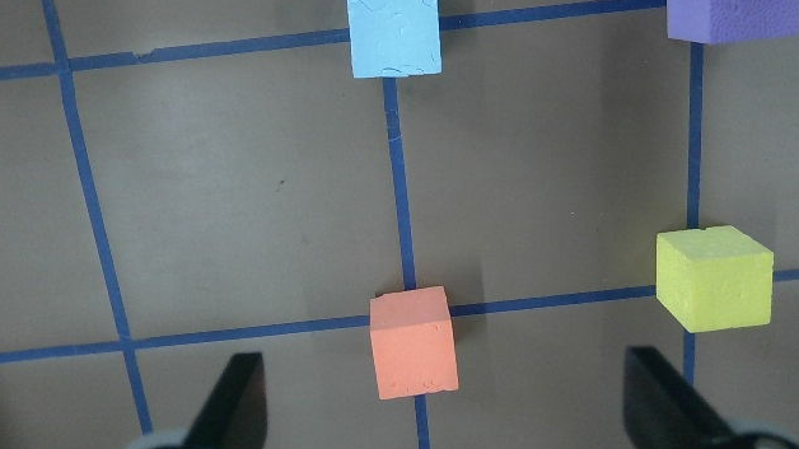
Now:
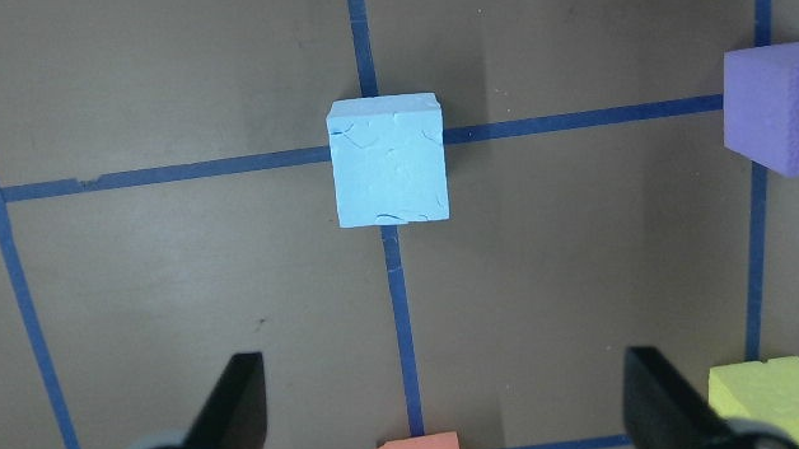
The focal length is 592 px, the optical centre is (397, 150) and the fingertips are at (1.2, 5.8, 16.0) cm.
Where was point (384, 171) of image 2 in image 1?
[390, 31]
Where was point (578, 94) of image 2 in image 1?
out of view
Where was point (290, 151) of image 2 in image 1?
[312, 33]
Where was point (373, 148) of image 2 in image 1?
[382, 11]
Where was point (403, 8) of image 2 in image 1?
out of view
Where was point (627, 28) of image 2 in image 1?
out of view
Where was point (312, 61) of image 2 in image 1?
out of view
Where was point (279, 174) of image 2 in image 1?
[302, 53]
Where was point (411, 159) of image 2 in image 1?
[412, 22]
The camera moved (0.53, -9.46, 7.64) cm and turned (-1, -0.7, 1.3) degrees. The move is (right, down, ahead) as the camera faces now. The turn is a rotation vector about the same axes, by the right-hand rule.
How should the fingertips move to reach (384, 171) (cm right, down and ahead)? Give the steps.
Match in image 1: (390, 31)
Lens distortion: small
Corrected for the turn = (390, 31) rotated by (1, 0.7, -1.3) degrees = (394, 20)
Parallax in y = 20 - 171 = -151 px
Pixels from centre = 20 - 150 = -130 px
Depth = (focal length * move down - pixels from centre * move ahead) / parallax = (592 * (-9.46) - (-130) * 7.64) / (-151) = (-5600.32 - (-993.2)) / (-151) = -4607.12 / (-151) = 30.5 cm
Right of the camera = (x - centre x) * depth / focal length = (384 - 397) * 30.5 / 592 = -0.7 cm
Down from the camera = (y - centre y) * depth / focal length = (171 - 150) * 30.5 / 592 = 1.1 cm
From the fingertips = (right, down, depth) - fingertips = (-0.7, 1.1, 30.5) - (1.2, 5.8, 16.0) = (-1.9, -4.7, 14.5) cm
Would closing now pinch that exact spot? no
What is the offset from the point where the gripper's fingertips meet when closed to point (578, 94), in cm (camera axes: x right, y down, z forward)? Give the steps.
Match in image 1: out of view, so can't triangulate
Depth ~ 35.7 cm
Right of the camera = (x - centre x) * depth / focal length = (578 - 397) * 35.7 / 592 = 10.9 cm
Down from the camera = (y - centre y) * depth / focal length = (94 - 150) * 35.7 / 592 = -3.4 cm
From the fingertips = (right, down, depth) - fingertips = (10.9, -3.4, 35.7) - (1.2, 5.8, 16.0) = (9.7, -9.2, 19.7) cm
Would closing now pinch that exact spot? no
